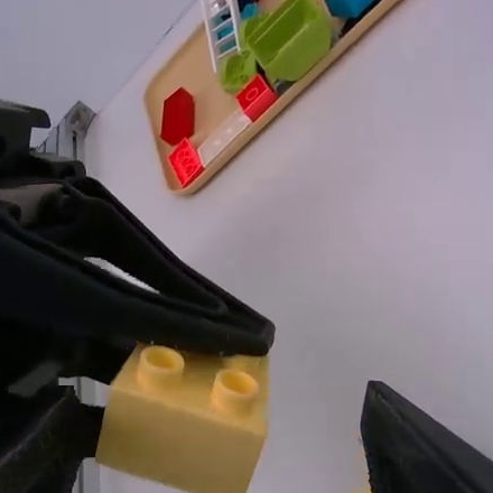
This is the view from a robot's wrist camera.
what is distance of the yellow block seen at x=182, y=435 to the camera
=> approximately 3.3 in
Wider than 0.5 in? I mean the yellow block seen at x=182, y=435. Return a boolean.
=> true
